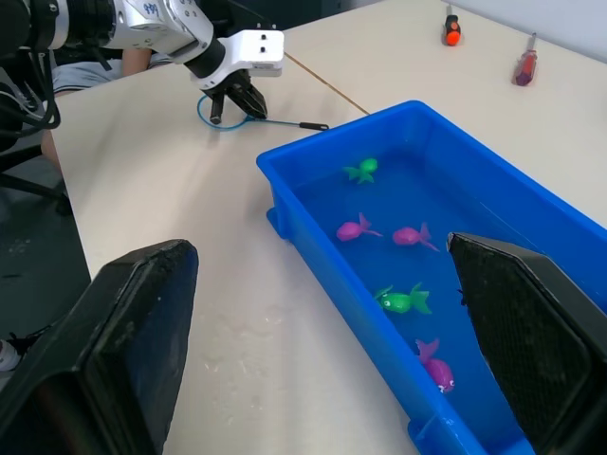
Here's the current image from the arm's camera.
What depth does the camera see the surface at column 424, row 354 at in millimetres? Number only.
289

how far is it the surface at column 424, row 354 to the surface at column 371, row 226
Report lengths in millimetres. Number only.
134

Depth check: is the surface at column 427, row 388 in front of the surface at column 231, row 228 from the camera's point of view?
yes

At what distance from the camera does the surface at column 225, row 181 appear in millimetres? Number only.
447

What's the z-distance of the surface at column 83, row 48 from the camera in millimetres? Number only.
330

